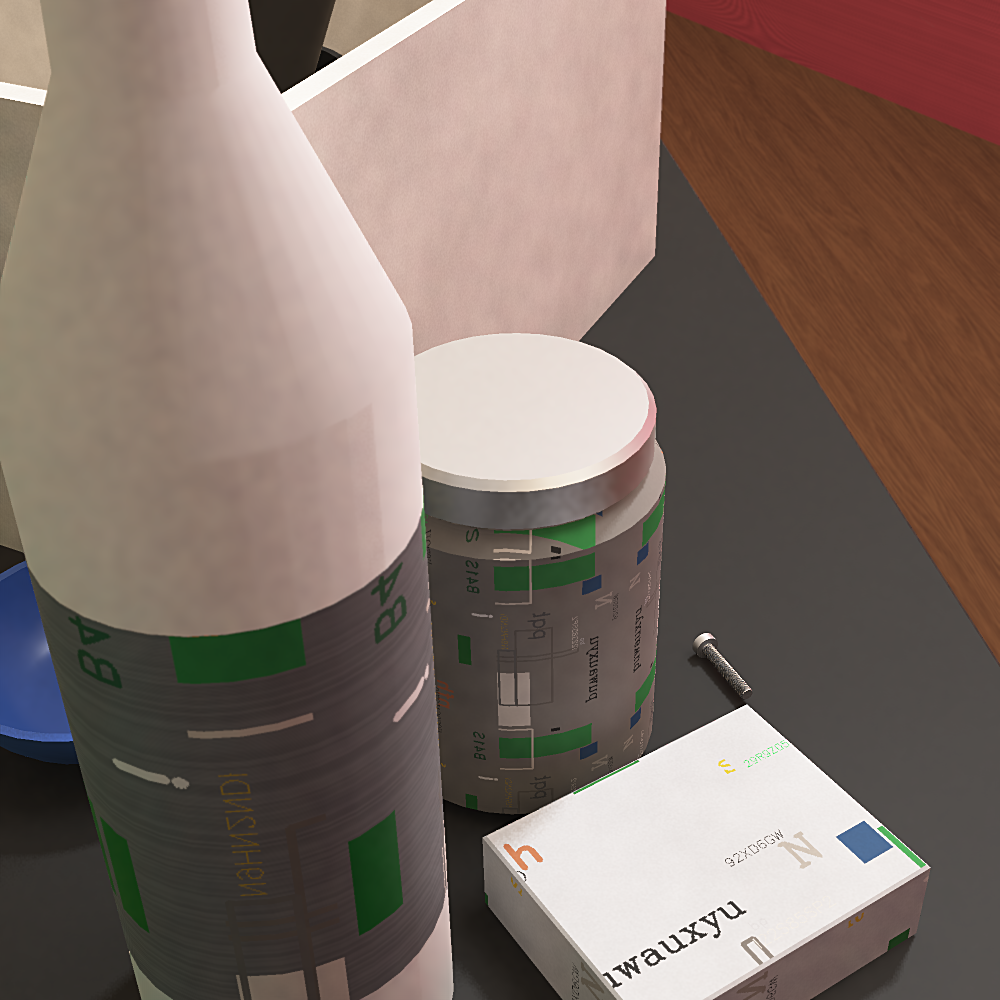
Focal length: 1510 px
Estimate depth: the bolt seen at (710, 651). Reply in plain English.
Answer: It's about 46.8 cm away.
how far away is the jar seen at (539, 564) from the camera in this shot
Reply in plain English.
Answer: It's roughly 36.4 cm from the lens.
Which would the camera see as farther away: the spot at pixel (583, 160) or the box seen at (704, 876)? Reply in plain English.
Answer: The farther one is the spot at pixel (583, 160).
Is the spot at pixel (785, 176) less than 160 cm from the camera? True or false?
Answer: false
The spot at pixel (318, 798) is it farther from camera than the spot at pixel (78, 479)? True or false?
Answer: true
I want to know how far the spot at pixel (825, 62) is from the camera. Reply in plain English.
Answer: I'd say 339.6 cm.
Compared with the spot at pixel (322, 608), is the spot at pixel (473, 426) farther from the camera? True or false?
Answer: true
